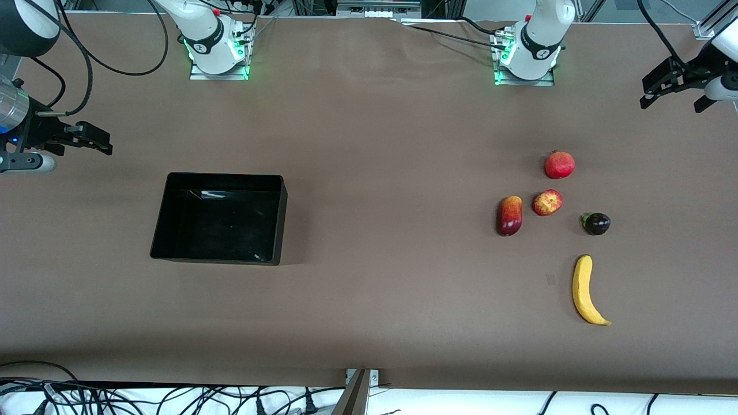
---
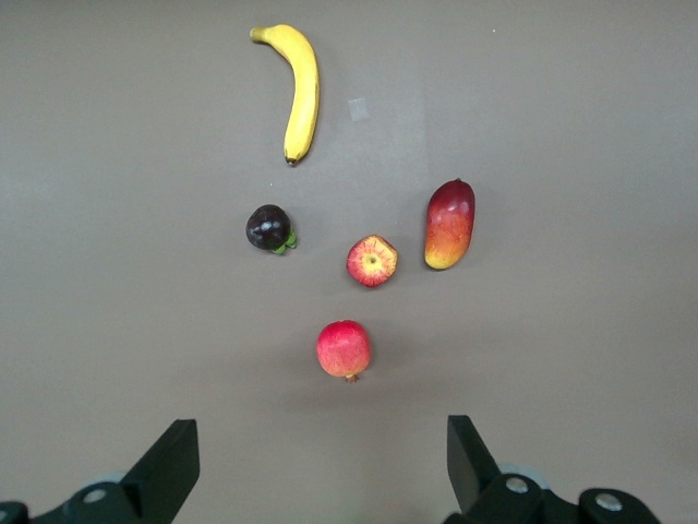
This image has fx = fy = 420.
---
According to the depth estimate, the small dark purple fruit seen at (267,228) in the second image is 22.2 inches from the camera.
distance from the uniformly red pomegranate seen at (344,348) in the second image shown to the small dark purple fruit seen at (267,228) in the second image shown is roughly 7.5 inches
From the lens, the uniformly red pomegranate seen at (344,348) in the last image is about 22.3 inches away.
